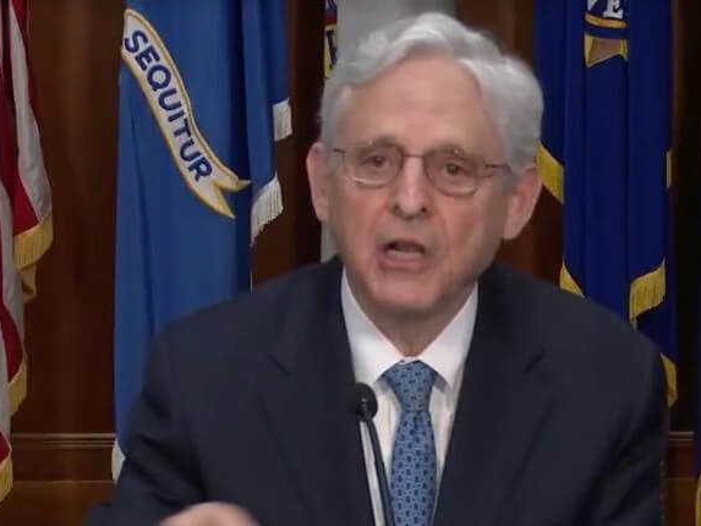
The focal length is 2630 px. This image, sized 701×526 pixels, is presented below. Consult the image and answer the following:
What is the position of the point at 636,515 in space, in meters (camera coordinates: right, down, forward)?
(0.35, 0.31, 3.25)

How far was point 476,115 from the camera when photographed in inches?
127

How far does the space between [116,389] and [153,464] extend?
336 cm

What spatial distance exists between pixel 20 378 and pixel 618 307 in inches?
58.9

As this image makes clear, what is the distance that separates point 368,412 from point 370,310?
0.48 meters

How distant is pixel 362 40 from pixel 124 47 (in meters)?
3.11

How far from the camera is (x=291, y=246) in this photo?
746 cm

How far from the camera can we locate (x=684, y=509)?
749 cm

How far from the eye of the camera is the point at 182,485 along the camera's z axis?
320 centimetres

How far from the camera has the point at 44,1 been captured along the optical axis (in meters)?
7.24

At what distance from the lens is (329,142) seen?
3.34 meters

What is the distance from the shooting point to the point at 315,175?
3461mm

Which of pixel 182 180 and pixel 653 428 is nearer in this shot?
pixel 653 428

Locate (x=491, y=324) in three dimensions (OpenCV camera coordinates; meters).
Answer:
(0.19, 0.08, 3.54)

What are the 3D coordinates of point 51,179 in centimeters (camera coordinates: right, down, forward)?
(-83, -23, 733)

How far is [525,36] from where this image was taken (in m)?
7.30

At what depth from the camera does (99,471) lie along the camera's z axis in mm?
7599

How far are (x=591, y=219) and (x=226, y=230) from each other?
894 mm

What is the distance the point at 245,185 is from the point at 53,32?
42.4 inches

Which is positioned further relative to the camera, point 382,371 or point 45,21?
point 45,21

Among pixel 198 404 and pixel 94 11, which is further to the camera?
pixel 94 11
